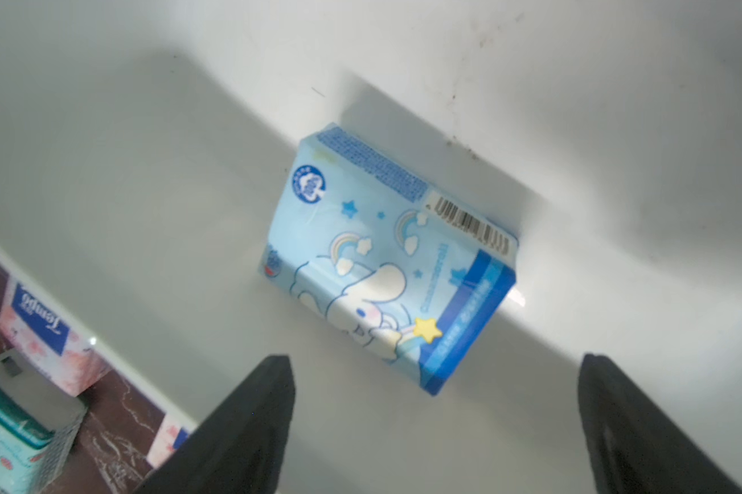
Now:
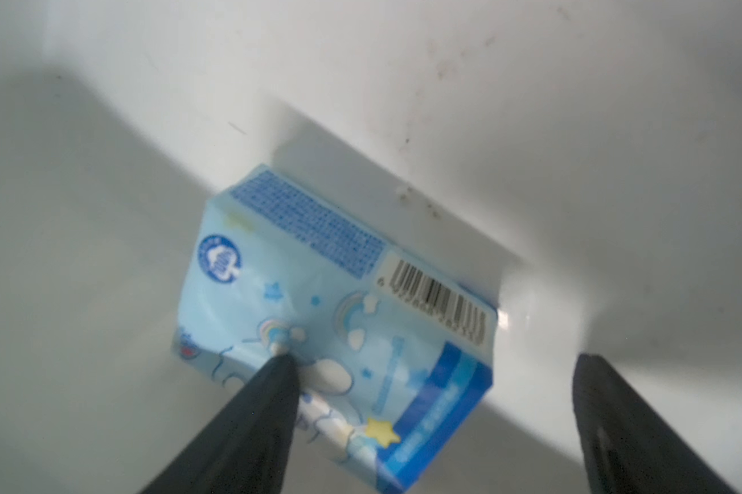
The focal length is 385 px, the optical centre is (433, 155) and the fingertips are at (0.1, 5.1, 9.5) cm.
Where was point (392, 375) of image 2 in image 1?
[438, 274]
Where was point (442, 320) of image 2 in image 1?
[475, 237]
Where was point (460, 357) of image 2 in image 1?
[490, 261]
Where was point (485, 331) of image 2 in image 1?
[509, 249]
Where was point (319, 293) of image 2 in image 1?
[383, 209]
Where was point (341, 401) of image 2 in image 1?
[394, 306]
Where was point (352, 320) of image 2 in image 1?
[409, 230]
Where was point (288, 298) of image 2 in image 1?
[360, 214]
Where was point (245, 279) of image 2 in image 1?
[327, 199]
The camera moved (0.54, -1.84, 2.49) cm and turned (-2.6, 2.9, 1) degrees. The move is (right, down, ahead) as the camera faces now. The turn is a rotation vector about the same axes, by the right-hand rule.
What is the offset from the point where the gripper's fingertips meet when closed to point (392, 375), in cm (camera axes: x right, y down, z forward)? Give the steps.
Match in image 1: (438, 274)
Lens distortion: small
Without the rotation = (438, 274) rotated by (2.6, -2.9, -1) degrees = (420, 255)
Parallax in y = 255 − 375 = -120 px
Pixels from centre = 255 − 155 = 100 px
Depth = (focal length × move down − pixels from centre × move ahead) ÷ parallax = (385 × (-1.84) − 100 × 2.49) ÷ (-120) = (-708.4 − 249) ÷ (-120) = -957.4 ÷ (-120) = 8.0 cm
Right of the camera ≈ -0.9 cm
Down from the camera ≈ 4.3 cm
Offset = (right, down, depth) − fingertips = (-0.9, 4.3, 8.0) − (0.1, 5.1, 9.5) = (-1.0, -0.8, -1.5) cm
Between the fingers? maybe
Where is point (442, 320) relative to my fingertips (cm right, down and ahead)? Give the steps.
Match in image 1: (475, 237)
Lens distortion: small
Without the rotation = (475, 237) rotated by (2.6, -2.9, -1) degrees = (456, 218)
Parallax in y = 218 − 320 = -102 px
Pixels from centre = 218 − 155 = 63 px
Depth = (focal length × move down − pixels from centre × move ahead) ÷ parallax = (385 × (-1.84) − 63 × 2.49) ÷ (-102) = (-708.4 − 156.87) ÷ (-102) = -865.27 ÷ (-102) = 8.5 cm
Right of the camera ≈ 0.2 cm
Down from the camera ≈ 3.4 cm
Offset = (right, down, depth) − fingertips = (0.2, 3.4, 8.5) − (0.1, 5.1, 9.5) = (0.1, -1.7, -1.0) cm
Between the fingers? no
